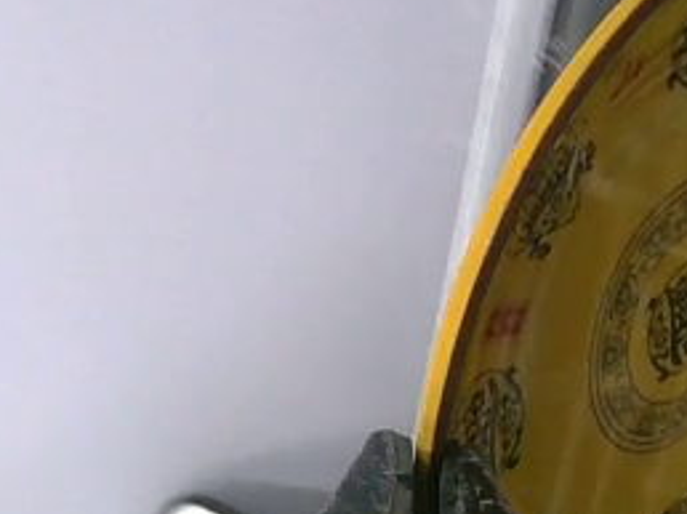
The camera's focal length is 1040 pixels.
<question>Along the viewing direction, how far away is the spot at (275, 150)?
[1] 53.7 cm
[2] 31.0 cm</question>
<answer>[1]</answer>
<question>how far away is the spot at (571, 339) from the camera in this shot
[1] 29.0 cm
[2] 17.0 cm</question>
<answer>[2]</answer>
<question>how far is it the spot at (533, 65) to the spot at (54, 75)
[1] 25.5 cm
[2] 39.1 cm</question>
<answer>[1]</answer>
<question>What depth would a depth sensor at the camera report for the spot at (669, 75)?
[1] 4.7 cm
[2] 2.5 cm
[3] 8.8 cm
[4] 16.4 cm</question>
<answer>[4]</answer>
<question>In this image, which is closer: the spot at (533, 65) or the spot at (54, 75)?
[1] the spot at (54, 75)
[2] the spot at (533, 65)</question>
<answer>[1]</answer>
<question>Guess how far the spot at (621, 339) is from the lens.
[1] 27.9 cm
[2] 18.1 cm
[3] 43.1 cm
[4] 11.7 cm</question>
<answer>[2]</answer>
